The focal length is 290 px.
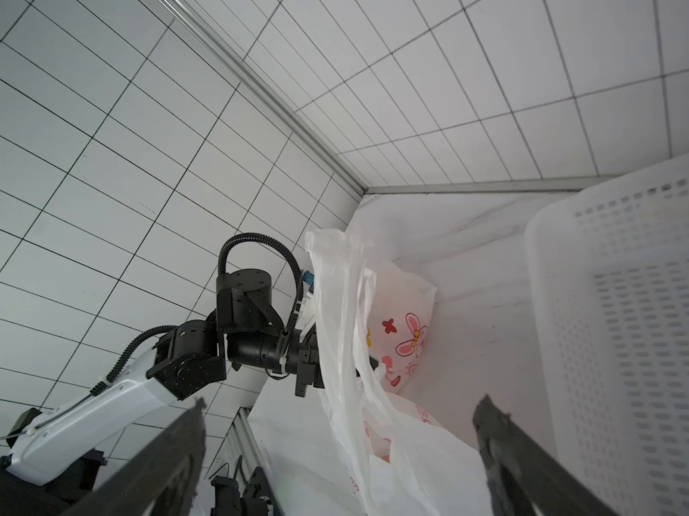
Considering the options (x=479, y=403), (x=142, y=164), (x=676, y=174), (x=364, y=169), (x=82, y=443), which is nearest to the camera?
(x=479, y=403)

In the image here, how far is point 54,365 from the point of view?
1.940 ft

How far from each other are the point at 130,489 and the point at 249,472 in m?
0.762

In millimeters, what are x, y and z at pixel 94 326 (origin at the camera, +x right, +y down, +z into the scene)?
(-544, 138, 617)

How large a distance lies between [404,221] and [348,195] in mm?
266

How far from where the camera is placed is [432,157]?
623mm

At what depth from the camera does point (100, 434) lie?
34.1 centimetres

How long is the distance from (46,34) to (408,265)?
79.5 centimetres

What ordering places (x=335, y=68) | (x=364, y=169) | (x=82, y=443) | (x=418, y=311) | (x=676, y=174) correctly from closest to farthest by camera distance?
(x=676, y=174) → (x=82, y=443) → (x=418, y=311) → (x=335, y=68) → (x=364, y=169)

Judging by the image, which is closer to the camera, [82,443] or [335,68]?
[82,443]

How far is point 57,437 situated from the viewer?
0.326 m

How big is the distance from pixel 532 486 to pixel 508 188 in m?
0.576

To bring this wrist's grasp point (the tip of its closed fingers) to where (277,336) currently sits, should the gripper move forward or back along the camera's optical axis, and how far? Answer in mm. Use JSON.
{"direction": "forward", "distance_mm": 292}

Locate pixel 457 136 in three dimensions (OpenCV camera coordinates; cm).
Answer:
(20.7, -20.9, 53.4)

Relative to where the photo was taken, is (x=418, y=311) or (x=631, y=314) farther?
(x=418, y=311)

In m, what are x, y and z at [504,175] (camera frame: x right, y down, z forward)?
(0.301, -0.146, 0.552)

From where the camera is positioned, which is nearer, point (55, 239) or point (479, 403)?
point (479, 403)

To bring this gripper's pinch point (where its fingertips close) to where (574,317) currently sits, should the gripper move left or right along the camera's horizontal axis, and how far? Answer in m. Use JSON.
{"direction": "right", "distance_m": 0.271}

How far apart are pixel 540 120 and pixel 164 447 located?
53.2 centimetres

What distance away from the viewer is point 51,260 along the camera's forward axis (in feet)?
1.845

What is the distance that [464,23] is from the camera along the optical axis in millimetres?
369

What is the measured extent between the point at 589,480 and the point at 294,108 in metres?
0.819

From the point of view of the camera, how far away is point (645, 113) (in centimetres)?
34.4

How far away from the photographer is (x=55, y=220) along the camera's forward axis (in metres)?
0.557

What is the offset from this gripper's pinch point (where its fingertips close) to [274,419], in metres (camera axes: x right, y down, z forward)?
(-0.169, 0.317, 0.606)

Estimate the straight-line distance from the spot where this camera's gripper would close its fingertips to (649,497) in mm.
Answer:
375

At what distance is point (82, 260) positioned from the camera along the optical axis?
23.22 inches
